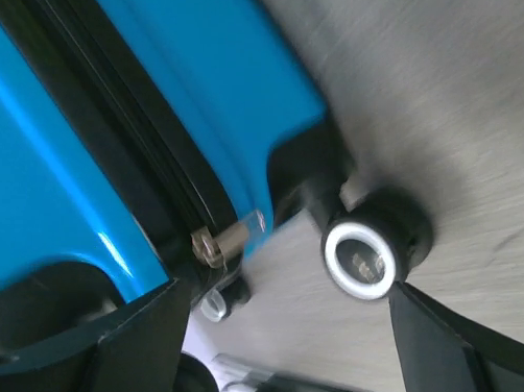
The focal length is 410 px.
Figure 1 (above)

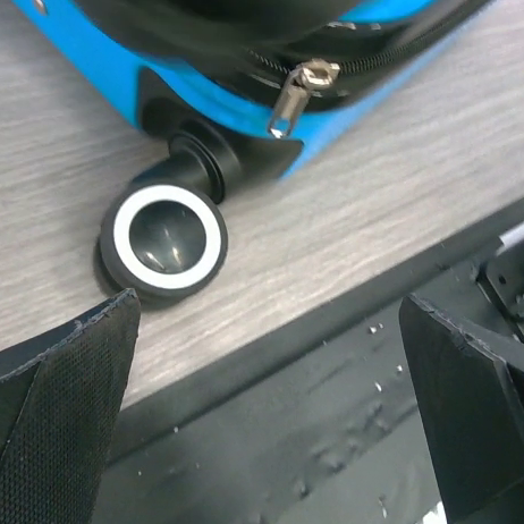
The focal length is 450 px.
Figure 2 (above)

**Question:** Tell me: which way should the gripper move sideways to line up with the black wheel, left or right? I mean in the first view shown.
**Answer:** Right

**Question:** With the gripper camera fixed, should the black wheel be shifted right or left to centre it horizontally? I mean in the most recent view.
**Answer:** Right

